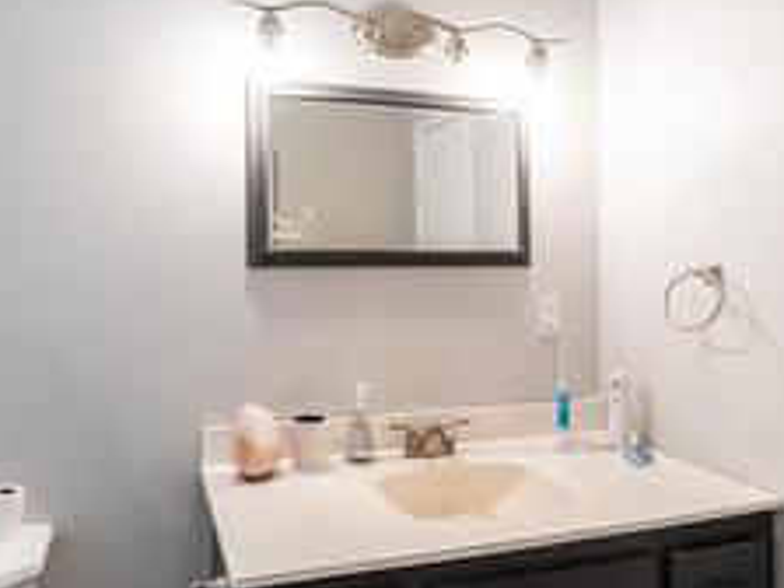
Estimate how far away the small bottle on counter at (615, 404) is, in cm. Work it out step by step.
Edge pixels: (617, 368), (617, 450)
Real span ≈ 22.9 cm
Span in pixels = 450 - 368 = 82 px
Focal length ≈ 640 px
Distance from the camera = focal length * real span / span in pixels = 640 * 22.9 / 82 = 178.7 cm
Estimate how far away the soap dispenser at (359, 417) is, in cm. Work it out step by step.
Edge pixels: (355, 382), (361, 463)
Real span ≈ 21.1 cm
Span in pixels = sqrt((361 - 355)^2 + (463 - 382)^2) = 81 px
Distance from the camera = focal length * real span / span in pixels = 640 * 21.1 / 81 = 166.7 cm
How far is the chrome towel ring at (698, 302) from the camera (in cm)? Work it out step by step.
Edge pixels: (694, 266), (694, 332)
Real span ≈ 17.0 cm
Span in pixels = 332 - 266 = 66 px
Distance from the camera = focal length * real span / span in pixels = 640 * 17.0 / 66 = 164.8 cm
